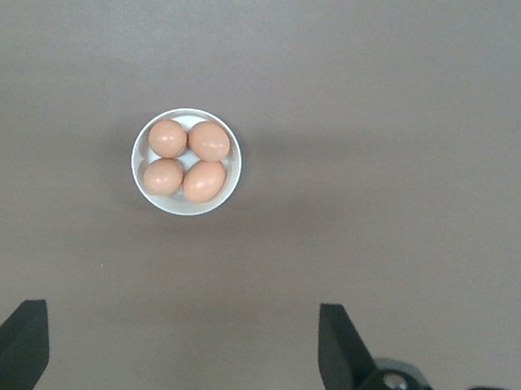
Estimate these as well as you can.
Query: How far is the fingertip position from the top egg at pixel (165, 134)? Give it in inches.
Result: That's about 13.4 in.
Query: If the end effector travels 30 in straight along where it's pointed, does it stop short of the bowl at pixel (173, 204)? Write 1 for yes and 0 for no.
Result: 0
Query: I need to center on the bowl at pixel (173, 204). Shift left or right?
Result: It's left for the bowl at pixel (173, 204).
